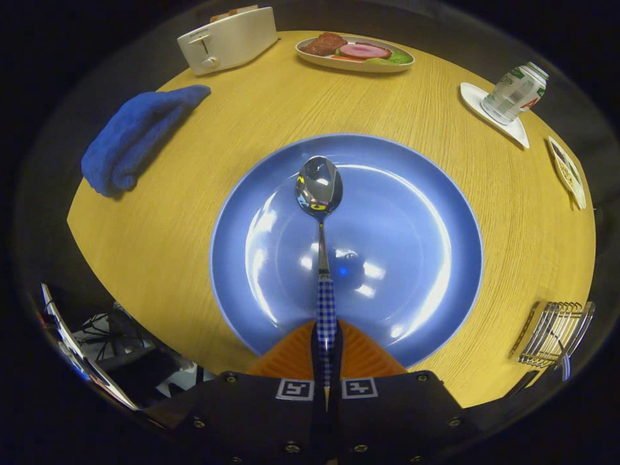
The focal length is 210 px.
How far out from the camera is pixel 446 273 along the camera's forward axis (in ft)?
0.451

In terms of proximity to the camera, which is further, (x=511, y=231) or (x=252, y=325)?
(x=511, y=231)

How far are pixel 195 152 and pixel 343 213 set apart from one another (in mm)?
175

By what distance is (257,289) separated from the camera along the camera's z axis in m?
0.143

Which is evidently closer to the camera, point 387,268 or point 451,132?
point 387,268

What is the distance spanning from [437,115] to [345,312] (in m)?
0.272

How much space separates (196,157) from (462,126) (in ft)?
1.035

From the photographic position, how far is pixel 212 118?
0.663ft

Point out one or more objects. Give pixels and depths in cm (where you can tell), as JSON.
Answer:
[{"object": "folded blue towel", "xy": [132, 139]}, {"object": "wire cutlery holder", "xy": [553, 332]}, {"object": "white toaster", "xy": [228, 40]}, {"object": "white coaster", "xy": [473, 99]}, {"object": "small dish", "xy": [567, 172]}, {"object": "round blue plate", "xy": [427, 214], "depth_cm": 14.9}]

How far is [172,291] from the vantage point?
0.159 m

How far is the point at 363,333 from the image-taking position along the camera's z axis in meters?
0.110

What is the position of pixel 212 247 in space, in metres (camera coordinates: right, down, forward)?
(-0.063, 0.010, 0.126)

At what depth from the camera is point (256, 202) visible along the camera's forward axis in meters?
0.149

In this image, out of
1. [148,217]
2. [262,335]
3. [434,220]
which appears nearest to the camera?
[262,335]

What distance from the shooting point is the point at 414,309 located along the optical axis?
13.7cm

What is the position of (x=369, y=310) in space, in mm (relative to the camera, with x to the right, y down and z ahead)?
(42, 65, 140)

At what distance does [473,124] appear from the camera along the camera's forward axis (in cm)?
18.4

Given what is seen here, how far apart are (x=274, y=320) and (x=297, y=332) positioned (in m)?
0.029
